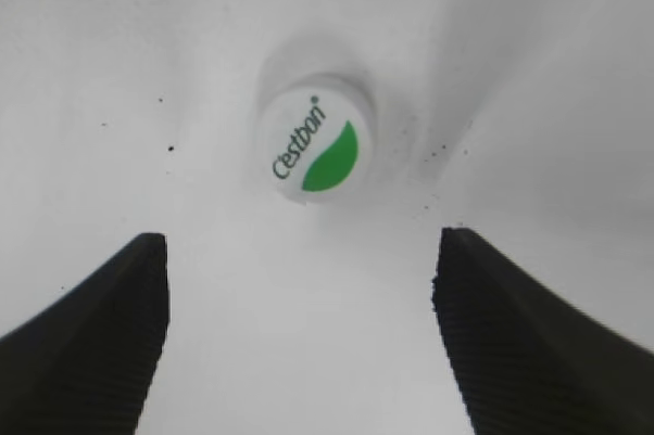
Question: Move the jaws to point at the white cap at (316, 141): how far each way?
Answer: right 0.4 cm, up 2.4 cm

